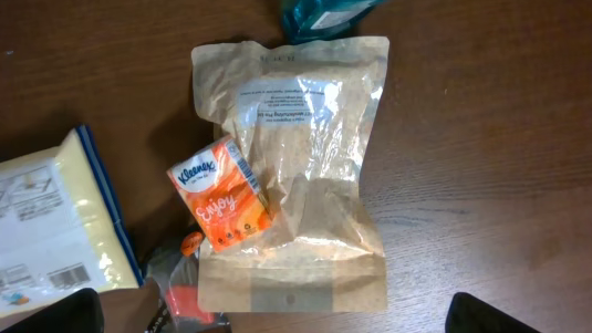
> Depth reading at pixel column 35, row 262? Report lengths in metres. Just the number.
0.26
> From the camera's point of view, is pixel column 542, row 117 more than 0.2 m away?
yes
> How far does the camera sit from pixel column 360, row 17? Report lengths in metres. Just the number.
0.27
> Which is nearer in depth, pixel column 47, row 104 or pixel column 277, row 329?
pixel column 47, row 104
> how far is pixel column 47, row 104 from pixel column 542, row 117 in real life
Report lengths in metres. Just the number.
0.42
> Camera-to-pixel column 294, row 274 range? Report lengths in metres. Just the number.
0.30
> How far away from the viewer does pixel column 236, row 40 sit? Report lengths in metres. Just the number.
0.29
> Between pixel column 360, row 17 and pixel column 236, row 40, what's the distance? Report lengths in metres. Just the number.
0.10
